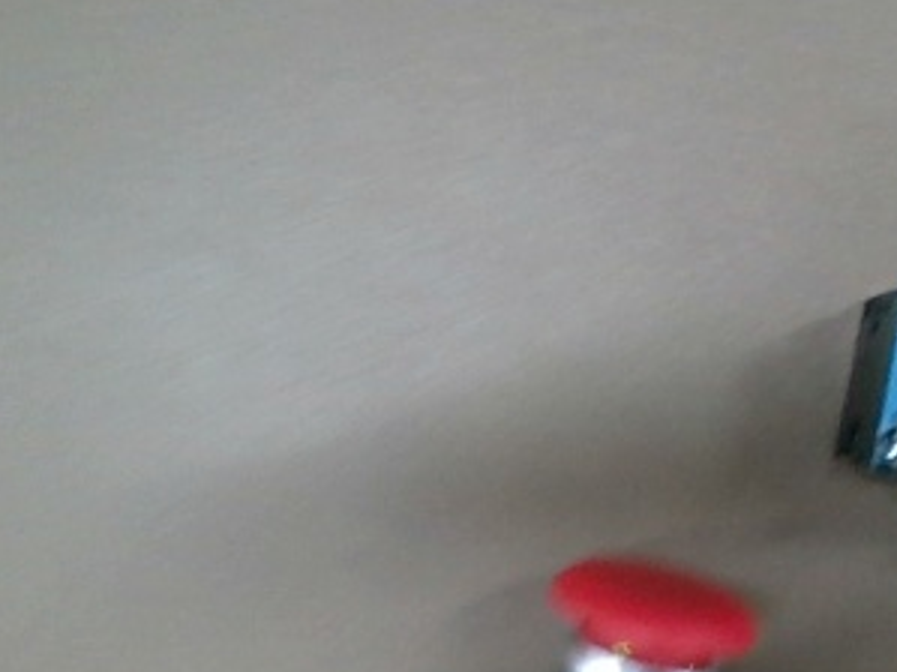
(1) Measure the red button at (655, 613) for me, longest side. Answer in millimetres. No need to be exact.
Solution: 38
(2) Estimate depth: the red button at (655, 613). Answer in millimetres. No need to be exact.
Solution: 210
